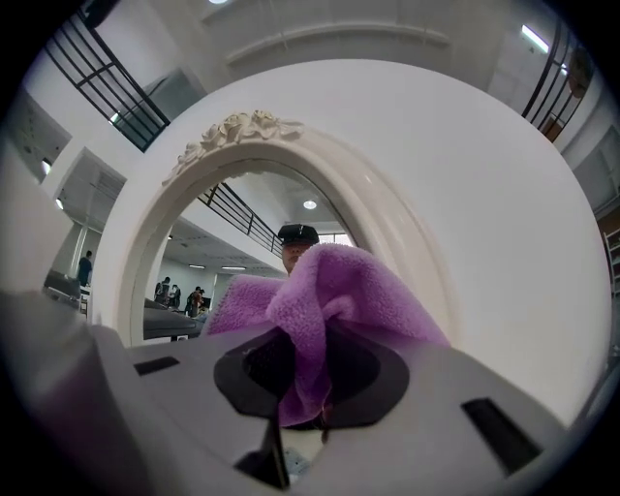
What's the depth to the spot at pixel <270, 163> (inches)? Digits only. 8
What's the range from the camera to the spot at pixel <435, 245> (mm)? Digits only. 79
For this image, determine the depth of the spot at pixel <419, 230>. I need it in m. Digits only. 0.08
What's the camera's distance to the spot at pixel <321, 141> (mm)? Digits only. 135
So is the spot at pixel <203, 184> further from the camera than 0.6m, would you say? No
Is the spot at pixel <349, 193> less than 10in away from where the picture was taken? Yes
